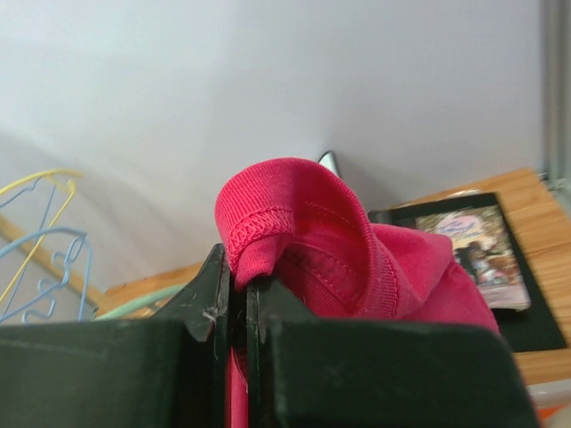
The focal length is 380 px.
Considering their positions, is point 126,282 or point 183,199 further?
point 126,282

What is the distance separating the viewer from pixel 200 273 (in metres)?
0.111

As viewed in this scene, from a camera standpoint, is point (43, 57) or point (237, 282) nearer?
point (237, 282)

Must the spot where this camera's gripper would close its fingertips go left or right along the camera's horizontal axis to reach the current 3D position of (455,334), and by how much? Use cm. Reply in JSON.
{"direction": "right", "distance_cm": 3.2}

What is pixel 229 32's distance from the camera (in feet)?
1.994

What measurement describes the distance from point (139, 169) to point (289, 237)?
755 millimetres

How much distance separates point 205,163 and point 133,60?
24.1 cm

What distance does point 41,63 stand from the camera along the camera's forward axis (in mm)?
626

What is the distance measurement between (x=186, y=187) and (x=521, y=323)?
648mm

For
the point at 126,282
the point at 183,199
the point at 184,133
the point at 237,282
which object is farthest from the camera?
the point at 126,282

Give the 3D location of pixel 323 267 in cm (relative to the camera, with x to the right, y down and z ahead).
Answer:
(1.3, 1.8, 13.5)

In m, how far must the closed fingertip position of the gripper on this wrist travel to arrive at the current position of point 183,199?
0.740

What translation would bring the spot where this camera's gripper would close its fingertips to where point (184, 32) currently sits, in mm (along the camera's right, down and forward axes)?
(-147, -311, 456)

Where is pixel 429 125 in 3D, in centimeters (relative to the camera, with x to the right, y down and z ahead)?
(26.0, -16.2, 73.0)

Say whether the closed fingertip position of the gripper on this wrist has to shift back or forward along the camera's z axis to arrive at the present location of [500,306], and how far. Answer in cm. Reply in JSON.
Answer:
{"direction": "forward", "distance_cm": 45.5}

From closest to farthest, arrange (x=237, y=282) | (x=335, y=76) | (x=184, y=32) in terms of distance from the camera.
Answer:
(x=237, y=282)
(x=184, y=32)
(x=335, y=76)

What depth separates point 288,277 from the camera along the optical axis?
132mm

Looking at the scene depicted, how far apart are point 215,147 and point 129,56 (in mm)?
227

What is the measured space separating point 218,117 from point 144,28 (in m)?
0.196

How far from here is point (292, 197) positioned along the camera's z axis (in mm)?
124

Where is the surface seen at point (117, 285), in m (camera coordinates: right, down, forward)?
(-0.499, 0.213, 1.090)

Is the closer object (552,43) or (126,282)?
(552,43)

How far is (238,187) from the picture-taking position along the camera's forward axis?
4.69 inches

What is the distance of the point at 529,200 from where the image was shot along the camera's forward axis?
0.743 meters

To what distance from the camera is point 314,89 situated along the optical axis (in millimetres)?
679

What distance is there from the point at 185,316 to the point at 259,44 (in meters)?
0.618

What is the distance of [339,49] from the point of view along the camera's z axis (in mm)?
633
